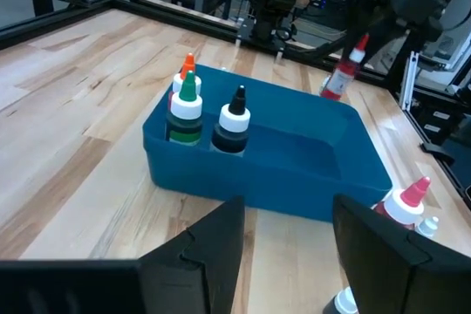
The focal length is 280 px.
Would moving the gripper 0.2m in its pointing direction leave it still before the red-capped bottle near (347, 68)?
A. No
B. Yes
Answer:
B.
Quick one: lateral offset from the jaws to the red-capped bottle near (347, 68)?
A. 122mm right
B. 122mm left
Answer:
A.
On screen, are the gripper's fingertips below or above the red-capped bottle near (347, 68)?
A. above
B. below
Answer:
B.
